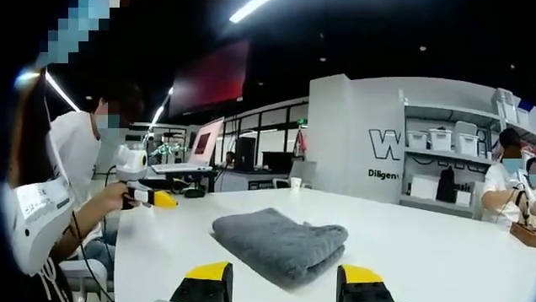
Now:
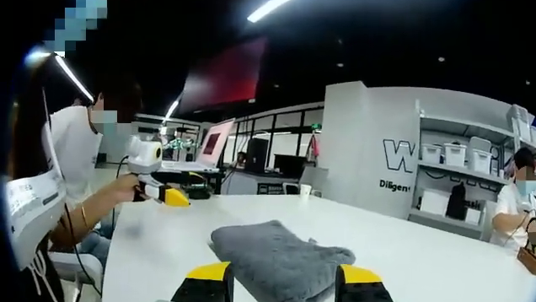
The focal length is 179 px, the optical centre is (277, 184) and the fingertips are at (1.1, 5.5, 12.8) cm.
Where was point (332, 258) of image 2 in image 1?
[326, 234]
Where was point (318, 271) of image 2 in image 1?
[315, 244]
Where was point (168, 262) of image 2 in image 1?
[170, 257]
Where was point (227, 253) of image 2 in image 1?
[230, 238]
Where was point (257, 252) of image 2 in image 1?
[257, 236]
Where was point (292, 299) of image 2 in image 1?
[295, 268]
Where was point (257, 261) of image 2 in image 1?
[258, 243]
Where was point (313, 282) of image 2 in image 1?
[312, 253]
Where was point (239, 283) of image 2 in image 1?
[244, 262]
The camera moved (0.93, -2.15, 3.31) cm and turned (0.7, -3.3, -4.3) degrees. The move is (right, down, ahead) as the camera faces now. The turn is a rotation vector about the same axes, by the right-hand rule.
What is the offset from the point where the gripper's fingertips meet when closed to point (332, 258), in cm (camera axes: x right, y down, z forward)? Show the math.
Match in image 1: (326, 234)
Lens distortion: too large to triangulate
Depth ≈ 27.6 cm
Right of the camera ≈ 9.2 cm
Down from the camera ≈ 12.7 cm
Offset = (right, down, depth) - fingertips = (9.2, 12.7, 27.6) - (1.1, 5.5, 12.8) = (8.1, 7.2, 14.8) cm
Between the fingers? no
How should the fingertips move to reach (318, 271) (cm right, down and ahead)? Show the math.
Match in image 1: (315, 244)
Lens distortion: too large to triangulate
Depth ≈ 23.8 cm
Right of the camera ≈ 6.0 cm
Down from the camera ≈ 12.8 cm
Offset = (right, down, depth) - fingertips = (6.0, 12.8, 23.8) - (1.1, 5.5, 12.8) = (4.9, 7.3, 11.0) cm
Between the fingers? no
